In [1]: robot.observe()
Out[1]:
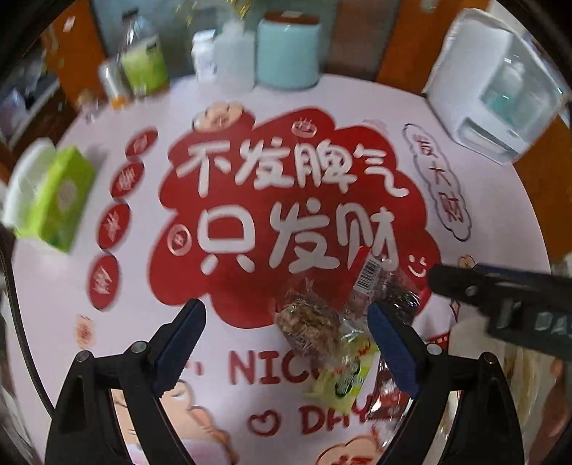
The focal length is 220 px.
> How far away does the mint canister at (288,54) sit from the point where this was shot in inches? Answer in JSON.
{"result_in": 10.2}
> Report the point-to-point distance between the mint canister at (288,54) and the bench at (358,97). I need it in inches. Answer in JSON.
{"result_in": 6.0}
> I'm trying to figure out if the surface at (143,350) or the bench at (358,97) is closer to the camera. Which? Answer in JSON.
{"result": "surface at (143,350)"}
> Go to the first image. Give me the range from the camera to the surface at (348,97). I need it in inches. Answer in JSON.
{"result_in": 13.2}
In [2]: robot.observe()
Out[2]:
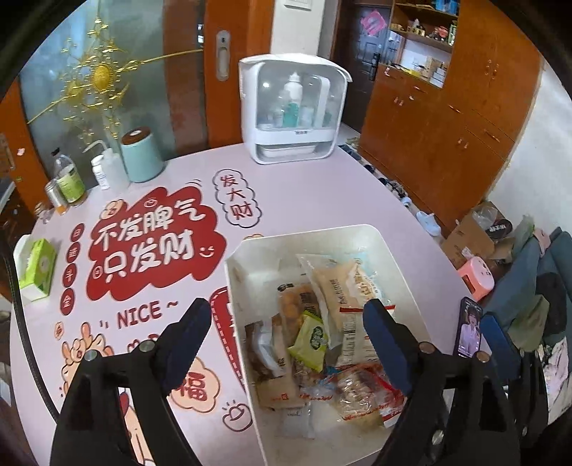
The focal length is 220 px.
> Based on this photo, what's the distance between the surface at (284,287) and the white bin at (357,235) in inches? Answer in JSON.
{"result_in": 6.0}
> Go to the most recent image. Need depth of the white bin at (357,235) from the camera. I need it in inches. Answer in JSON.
{"result_in": 14.2}
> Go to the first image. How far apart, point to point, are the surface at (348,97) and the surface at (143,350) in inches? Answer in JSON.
{"result_in": 16.9}
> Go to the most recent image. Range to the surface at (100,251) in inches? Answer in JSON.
{"result_in": 14.2}
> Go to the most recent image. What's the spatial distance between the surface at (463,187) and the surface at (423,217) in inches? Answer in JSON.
{"result_in": 17.8}
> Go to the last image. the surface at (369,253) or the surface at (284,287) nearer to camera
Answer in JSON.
{"result": "surface at (284,287)"}
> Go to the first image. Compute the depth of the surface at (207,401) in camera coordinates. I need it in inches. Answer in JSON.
{"result_in": 5.7}
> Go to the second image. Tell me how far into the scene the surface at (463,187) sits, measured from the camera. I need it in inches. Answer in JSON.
{"result_in": 48.3}
